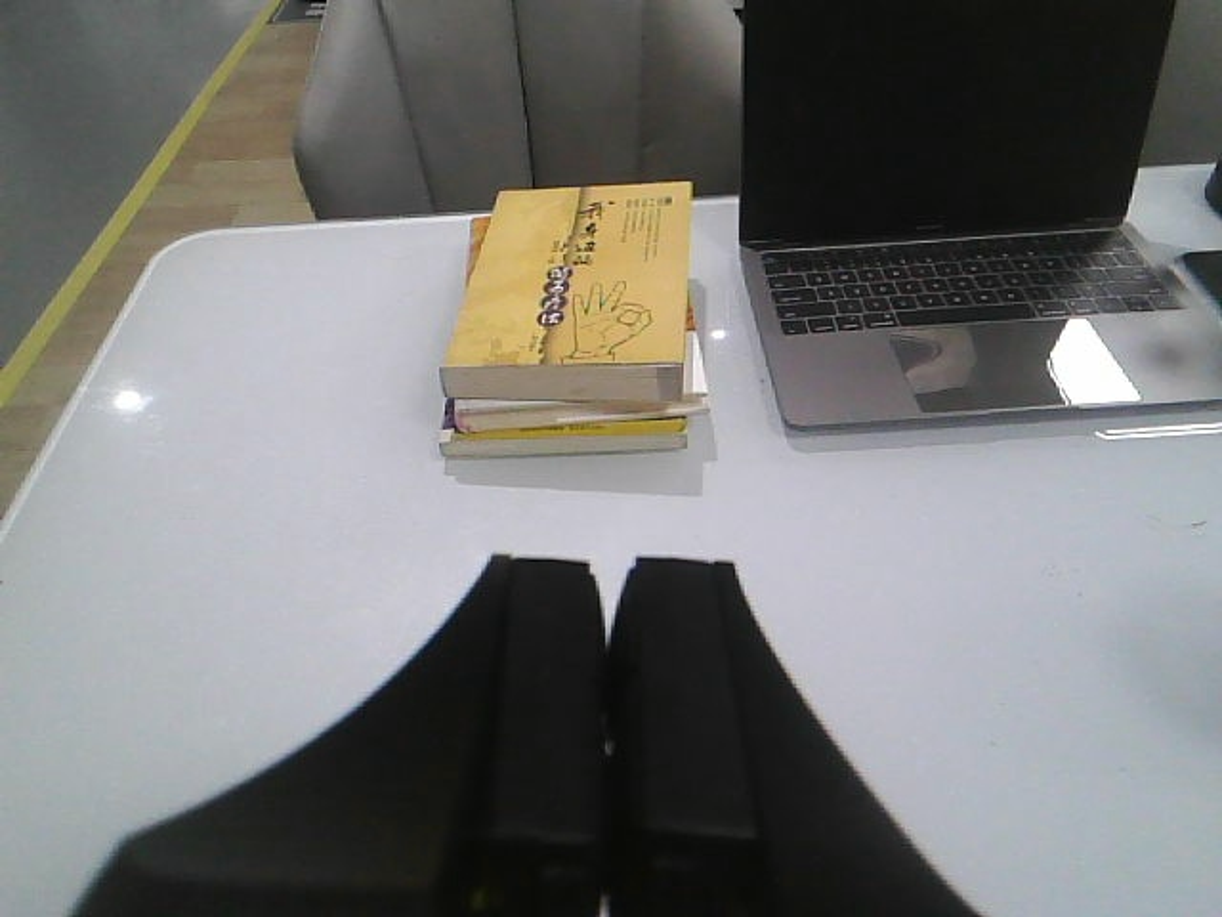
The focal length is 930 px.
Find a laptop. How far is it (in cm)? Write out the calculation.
Position in the image: (948, 268)
Edge pixels: (741, 213), (1125, 213)
Size in pixels = 1125 - 741 = 384 px
Real size ~ 29.8 cm
Distance from the camera = focal length * real size / size in pixels = 930 * 29.8 / 384 = 72.2 cm
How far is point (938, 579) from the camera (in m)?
0.498
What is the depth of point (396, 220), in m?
0.803
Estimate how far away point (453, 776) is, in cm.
7.0
